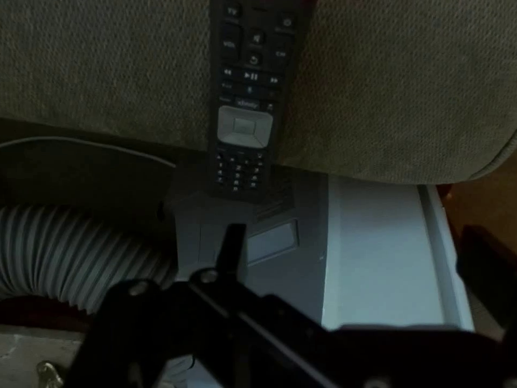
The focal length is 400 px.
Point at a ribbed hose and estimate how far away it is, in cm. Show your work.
Location: (53, 253)
Edges: (46, 207), (53, 298)
Span in the image = √((53 - 46)² + (298 - 207)²) = 91 px
Real span ≈ 12.1 cm
Depth = focal length × real span / span in the image = 400 × 12.1 / 91 = 53.2 cm
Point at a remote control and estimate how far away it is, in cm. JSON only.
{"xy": [252, 97], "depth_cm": 22.8}
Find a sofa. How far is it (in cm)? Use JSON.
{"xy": [414, 91], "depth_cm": 26.0}
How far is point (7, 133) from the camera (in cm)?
96.1
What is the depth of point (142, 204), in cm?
106.0
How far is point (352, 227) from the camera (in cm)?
37.8
